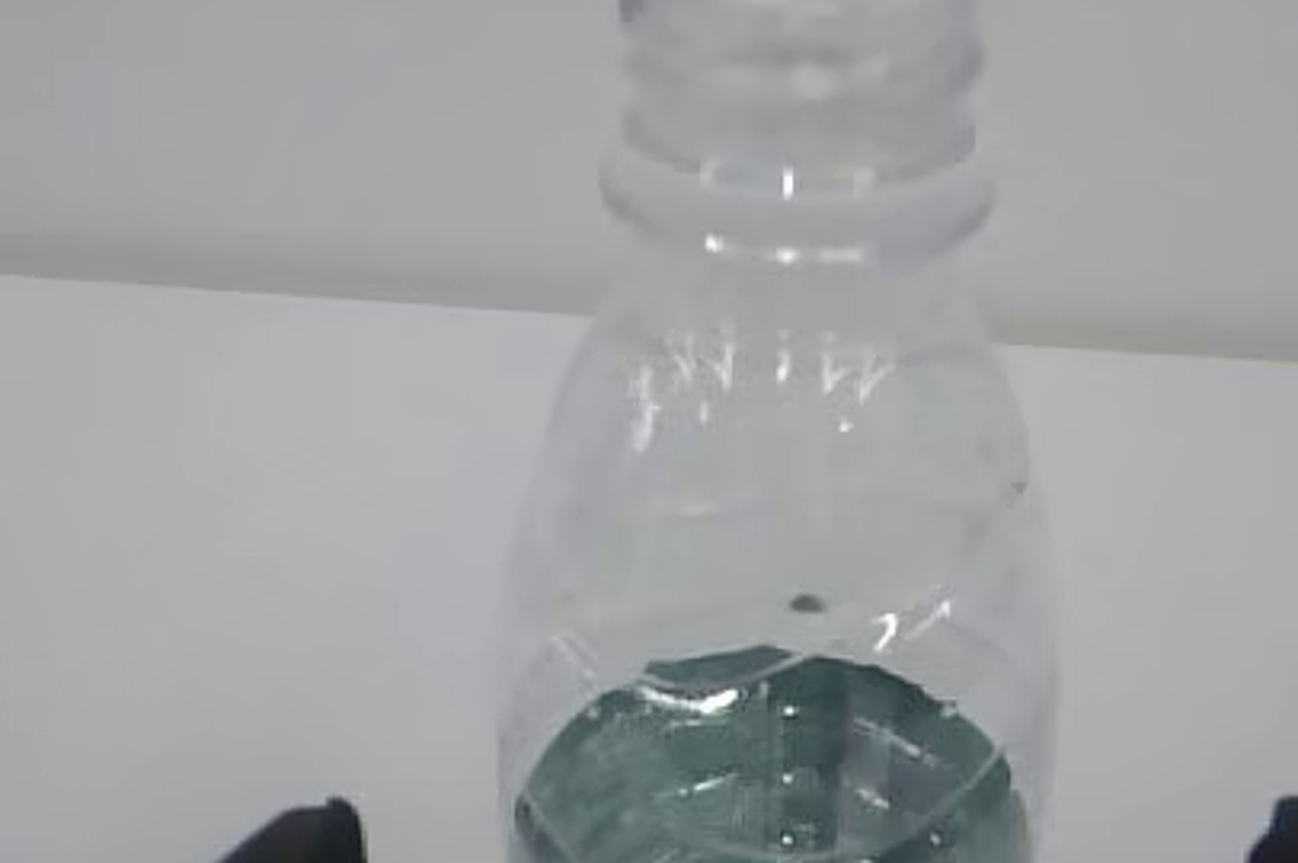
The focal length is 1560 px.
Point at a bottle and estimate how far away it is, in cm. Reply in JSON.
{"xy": [778, 730], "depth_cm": 14.7}
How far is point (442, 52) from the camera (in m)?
0.434
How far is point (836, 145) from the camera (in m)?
0.447
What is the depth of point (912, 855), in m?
0.154
